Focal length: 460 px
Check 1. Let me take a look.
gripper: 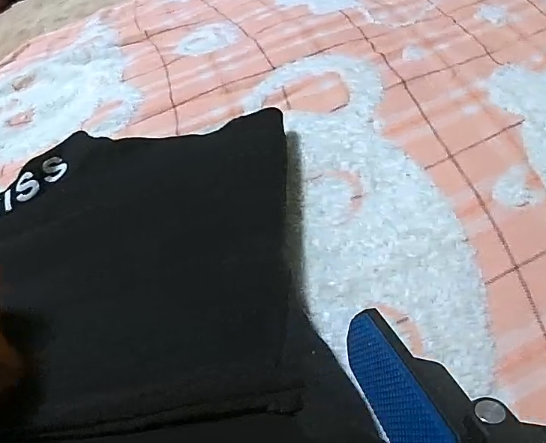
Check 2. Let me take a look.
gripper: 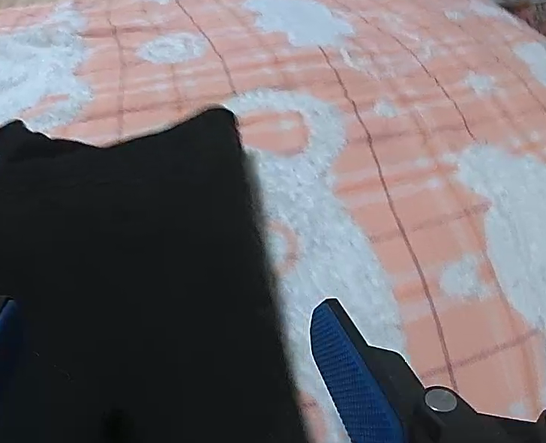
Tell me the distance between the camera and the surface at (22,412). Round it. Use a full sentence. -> The camera depth at the surface at (22,412) is 15 centimeters.
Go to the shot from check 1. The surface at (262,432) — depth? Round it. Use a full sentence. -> The surface at (262,432) has a depth from the camera of 16 centimeters.
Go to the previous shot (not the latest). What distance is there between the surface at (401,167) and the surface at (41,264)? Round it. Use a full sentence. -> The straight-line distance between the surface at (401,167) and the surface at (41,264) is 21 centimeters.
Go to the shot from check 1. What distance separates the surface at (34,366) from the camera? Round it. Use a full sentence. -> The surface at (34,366) has a depth from the camera of 20 centimeters.
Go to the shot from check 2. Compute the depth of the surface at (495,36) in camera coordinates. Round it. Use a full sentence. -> The surface at (495,36) has a depth from the camera of 40 centimeters.
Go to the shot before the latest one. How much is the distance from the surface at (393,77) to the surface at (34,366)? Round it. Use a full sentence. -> The distance separating the surface at (393,77) and the surface at (34,366) is roughly 28 centimeters.
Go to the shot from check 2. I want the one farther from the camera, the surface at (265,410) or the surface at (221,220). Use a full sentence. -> From the camera's viewpoint, the farther of the surface at (265,410) and the surface at (221,220) is the surface at (221,220).
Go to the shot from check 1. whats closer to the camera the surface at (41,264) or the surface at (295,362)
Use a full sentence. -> When the surface at (41,264) and the surface at (295,362) are compared by distance to the camera, the closer is the surface at (295,362).
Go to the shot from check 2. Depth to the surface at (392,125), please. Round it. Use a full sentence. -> From where the picture was taken, the surface at (392,125) is about 29 centimeters away.
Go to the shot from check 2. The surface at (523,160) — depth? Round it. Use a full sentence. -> The surface at (523,160) lies at roughly 27 centimeters from the camera.
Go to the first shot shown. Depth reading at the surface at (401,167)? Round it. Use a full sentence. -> The surface at (401,167) lies at roughly 24 centimeters from the camera.
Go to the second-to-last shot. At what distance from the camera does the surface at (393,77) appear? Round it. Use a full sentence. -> The surface at (393,77) lies at roughly 30 centimeters from the camera.
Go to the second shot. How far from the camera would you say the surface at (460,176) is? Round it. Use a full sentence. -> The distance between the lens and the surface at (460,176) is 26 centimeters.
